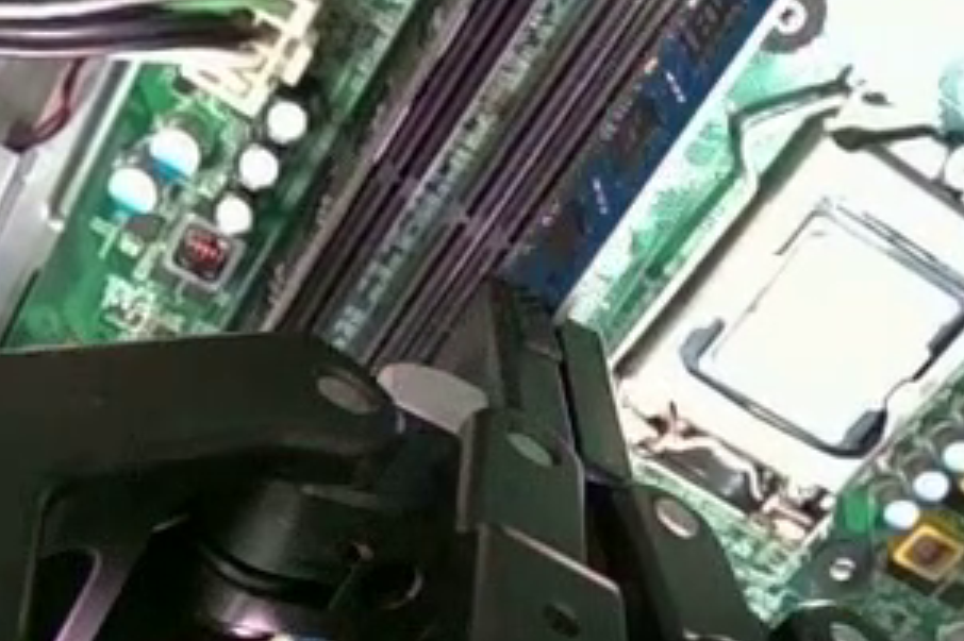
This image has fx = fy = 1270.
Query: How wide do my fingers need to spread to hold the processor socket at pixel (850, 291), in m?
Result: 0.055 m
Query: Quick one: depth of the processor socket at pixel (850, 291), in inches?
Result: 8.2 in
